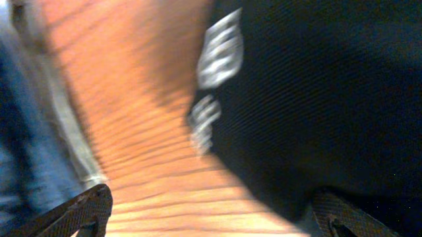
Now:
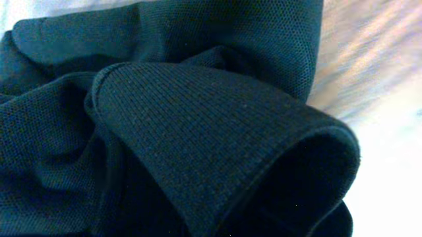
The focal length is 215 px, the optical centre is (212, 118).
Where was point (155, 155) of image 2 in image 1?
moved
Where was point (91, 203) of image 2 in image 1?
on the gripper
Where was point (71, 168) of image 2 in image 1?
moved
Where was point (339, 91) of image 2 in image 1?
out of view
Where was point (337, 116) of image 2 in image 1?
out of view
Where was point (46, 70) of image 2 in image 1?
out of view
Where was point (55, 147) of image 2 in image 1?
out of view
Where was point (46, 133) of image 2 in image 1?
out of view
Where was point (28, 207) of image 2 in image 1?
moved
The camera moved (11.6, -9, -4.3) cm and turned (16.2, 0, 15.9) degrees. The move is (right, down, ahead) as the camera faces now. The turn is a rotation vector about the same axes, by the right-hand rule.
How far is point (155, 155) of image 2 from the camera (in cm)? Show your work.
Same point in image 1: it moved, so can't triangulate
Depth: about 5.9 cm
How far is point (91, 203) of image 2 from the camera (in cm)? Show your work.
Same point in image 1: it moves with the camera, so can't triangulate
Depth: about 7.7 cm
